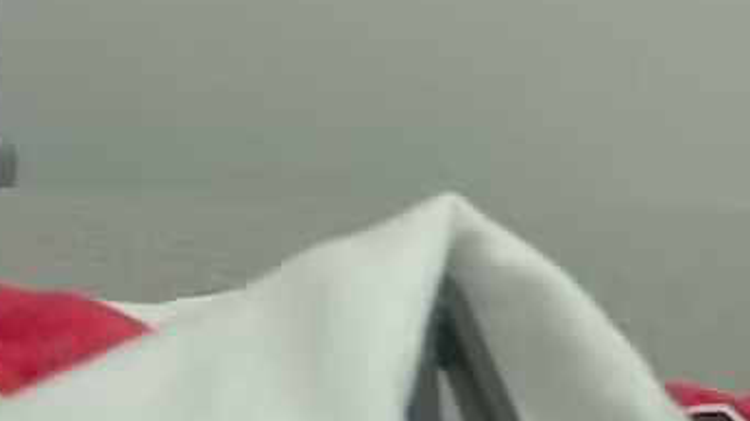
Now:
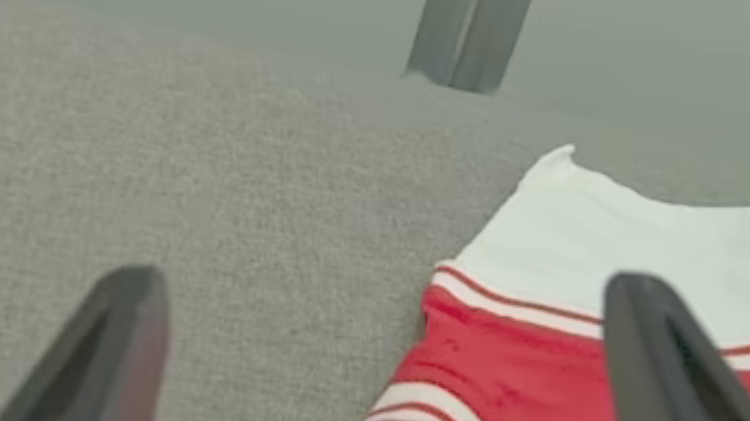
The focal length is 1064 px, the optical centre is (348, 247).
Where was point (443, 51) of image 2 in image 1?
out of view
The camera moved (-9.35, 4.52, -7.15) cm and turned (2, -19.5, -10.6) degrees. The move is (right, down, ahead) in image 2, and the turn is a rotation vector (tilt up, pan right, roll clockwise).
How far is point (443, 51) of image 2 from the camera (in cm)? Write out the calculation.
Same point in image 1: out of view, so can't triangulate
Estimated depth ≈ 80.1 cm
